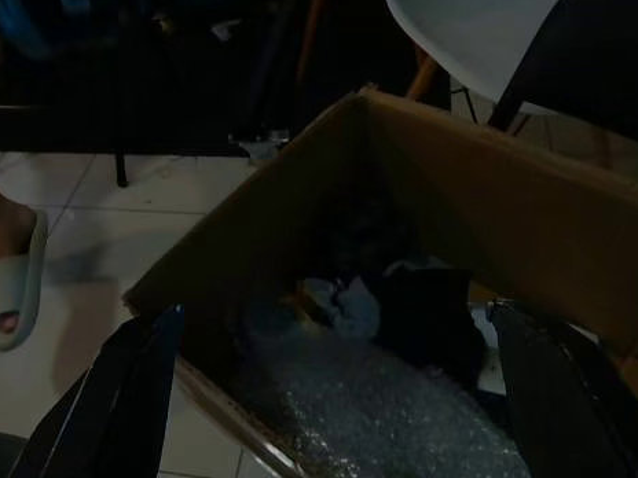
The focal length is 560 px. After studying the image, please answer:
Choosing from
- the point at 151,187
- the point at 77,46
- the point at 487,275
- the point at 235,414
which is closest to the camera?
the point at 77,46

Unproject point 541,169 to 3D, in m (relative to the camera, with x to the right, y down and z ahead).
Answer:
(0.153, -0.048, 0.392)

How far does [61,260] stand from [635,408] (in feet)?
3.597

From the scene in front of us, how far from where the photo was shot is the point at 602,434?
7.2cm

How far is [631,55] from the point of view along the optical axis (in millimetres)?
454

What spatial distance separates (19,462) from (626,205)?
0.385 metres

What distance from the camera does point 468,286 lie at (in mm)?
468

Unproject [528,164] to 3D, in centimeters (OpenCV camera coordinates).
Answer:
(14.7, -5.3, 39.7)

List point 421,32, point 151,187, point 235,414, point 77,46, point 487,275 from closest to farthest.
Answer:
point 77,46 < point 235,414 < point 487,275 < point 421,32 < point 151,187

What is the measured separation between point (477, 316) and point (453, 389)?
0.100m

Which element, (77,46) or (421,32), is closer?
(77,46)

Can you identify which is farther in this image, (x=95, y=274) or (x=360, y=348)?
(x=95, y=274)

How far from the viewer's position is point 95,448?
6.6 cm

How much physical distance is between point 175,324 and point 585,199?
0.354 m

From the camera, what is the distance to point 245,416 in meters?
0.304

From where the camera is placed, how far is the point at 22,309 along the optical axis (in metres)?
0.815

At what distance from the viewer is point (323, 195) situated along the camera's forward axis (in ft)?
1.611

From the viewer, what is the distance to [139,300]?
0.372 m

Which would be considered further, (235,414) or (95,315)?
(95,315)

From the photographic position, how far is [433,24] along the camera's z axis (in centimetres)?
82.9

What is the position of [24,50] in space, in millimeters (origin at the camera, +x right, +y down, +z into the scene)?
(-114, -73, 209)

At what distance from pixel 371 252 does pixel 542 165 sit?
160 millimetres

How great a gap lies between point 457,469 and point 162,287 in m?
0.222
